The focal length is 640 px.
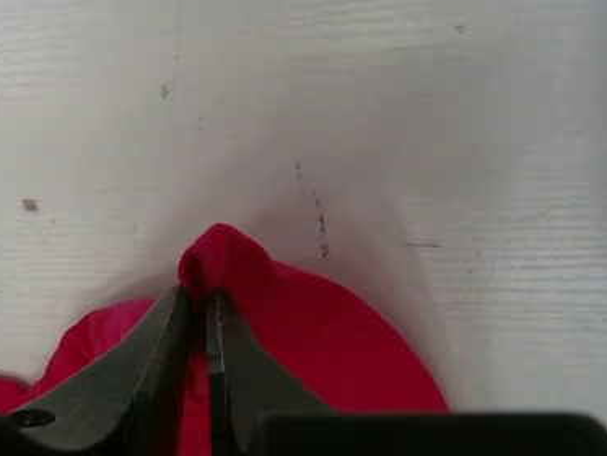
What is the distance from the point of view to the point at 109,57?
8.11 inches

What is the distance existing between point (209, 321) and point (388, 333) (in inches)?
4.24

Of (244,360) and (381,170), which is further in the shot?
(381,170)

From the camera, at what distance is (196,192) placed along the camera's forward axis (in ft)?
0.708

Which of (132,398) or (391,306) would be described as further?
(391,306)

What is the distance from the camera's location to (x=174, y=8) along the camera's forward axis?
196 mm

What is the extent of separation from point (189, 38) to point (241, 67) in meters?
0.019

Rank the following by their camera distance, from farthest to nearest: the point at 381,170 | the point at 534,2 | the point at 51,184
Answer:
the point at 51,184
the point at 381,170
the point at 534,2

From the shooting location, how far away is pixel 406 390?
0.707 ft

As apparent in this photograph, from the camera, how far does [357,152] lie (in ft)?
0.657

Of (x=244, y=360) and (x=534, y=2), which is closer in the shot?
(x=244, y=360)

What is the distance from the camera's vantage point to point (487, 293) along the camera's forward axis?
0.207m

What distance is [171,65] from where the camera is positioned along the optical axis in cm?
20.3

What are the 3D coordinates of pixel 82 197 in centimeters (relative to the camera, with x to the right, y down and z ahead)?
(-8.1, -1.1, 22.6)

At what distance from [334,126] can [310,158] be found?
0.013 m

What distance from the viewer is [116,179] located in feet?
0.723

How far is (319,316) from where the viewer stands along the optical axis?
0.206m

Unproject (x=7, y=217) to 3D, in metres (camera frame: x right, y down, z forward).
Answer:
(-0.115, -0.004, 0.235)

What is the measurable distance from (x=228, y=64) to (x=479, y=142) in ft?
0.259

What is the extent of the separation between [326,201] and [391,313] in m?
0.044

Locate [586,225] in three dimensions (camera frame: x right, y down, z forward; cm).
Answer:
(8.1, -0.1, 19.4)

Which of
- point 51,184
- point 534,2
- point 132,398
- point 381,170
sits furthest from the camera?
point 51,184

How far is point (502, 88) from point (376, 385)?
0.100 metres
